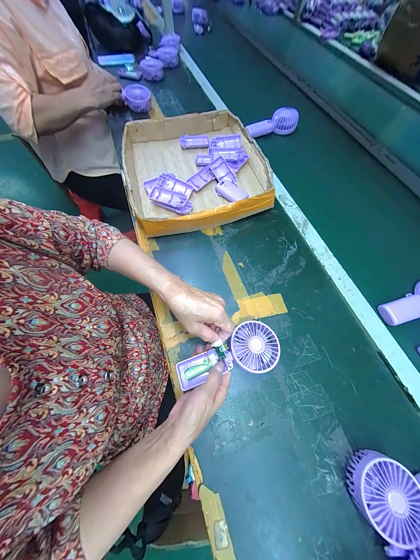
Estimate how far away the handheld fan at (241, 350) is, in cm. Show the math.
Edge pixels: (176, 367), (279, 342)
True size: about 18.2 cm
Apparent size = sqrt((279 - 176)^2 + (367 - 342)^2) = 106 px
Focal length: about 180 px
Depth = focal length * true size / apparent size = 180 * 18.2 / 106 = 30.9 cm
